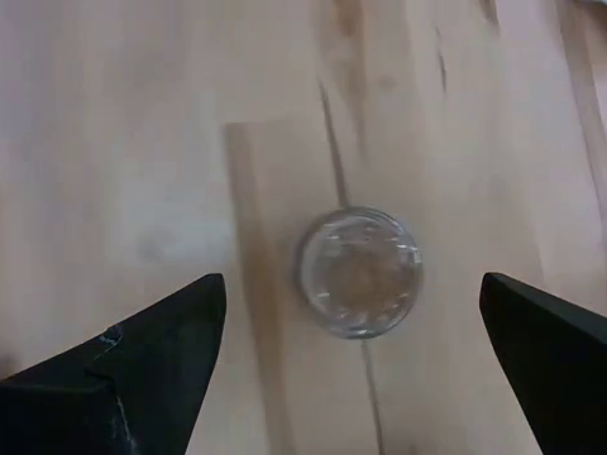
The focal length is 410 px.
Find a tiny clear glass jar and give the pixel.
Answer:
(358, 271)

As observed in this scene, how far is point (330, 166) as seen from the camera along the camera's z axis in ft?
0.571

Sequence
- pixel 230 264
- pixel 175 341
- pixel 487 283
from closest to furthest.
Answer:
1. pixel 175 341
2. pixel 487 283
3. pixel 230 264

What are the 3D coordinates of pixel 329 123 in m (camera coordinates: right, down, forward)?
(0.011, -0.045, 0.175)

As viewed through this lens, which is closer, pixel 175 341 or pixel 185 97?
pixel 175 341

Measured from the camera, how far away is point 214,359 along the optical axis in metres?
0.099

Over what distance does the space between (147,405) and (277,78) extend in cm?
14.1

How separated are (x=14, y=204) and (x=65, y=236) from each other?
2.3 cm

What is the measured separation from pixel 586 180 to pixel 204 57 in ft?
0.595

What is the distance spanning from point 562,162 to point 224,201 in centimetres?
15.5

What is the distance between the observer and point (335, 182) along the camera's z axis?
17.4 cm

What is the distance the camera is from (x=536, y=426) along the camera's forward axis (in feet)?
0.271

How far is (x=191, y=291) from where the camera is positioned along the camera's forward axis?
9.4 cm

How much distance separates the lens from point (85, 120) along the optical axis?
0.546 ft

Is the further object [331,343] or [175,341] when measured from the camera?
[331,343]

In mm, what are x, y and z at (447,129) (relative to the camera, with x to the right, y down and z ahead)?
(64, -44, 179)

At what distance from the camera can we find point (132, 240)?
0.165m

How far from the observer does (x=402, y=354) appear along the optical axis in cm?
17.2
